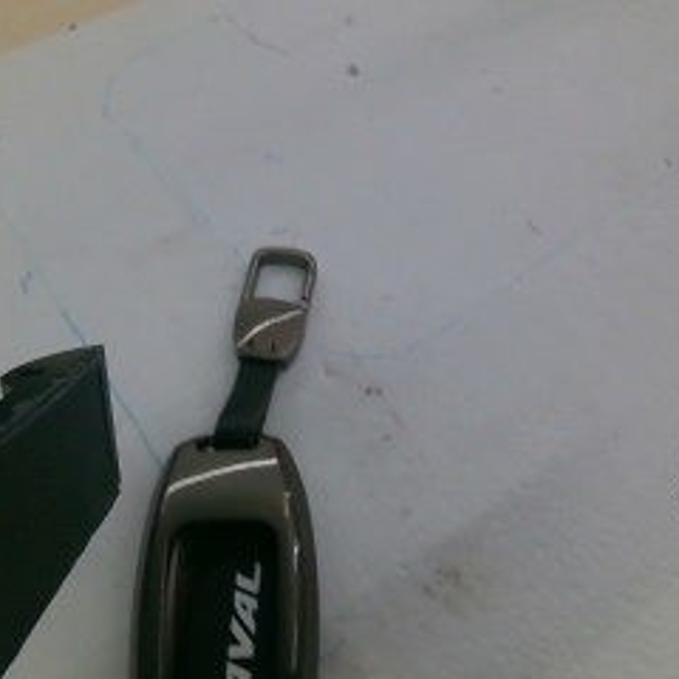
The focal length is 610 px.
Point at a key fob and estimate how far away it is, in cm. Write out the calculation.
Location: (227, 575)
Edges: (145, 557), (315, 557)
Apparent size = 315 - 145 = 170 px
Real size ~ 3.8 cm
Depth = focal length * real size / apparent size = 610 * 3.8 / 170 = 13.6 cm
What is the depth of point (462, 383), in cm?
17.8
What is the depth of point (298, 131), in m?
0.23
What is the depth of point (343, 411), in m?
0.17
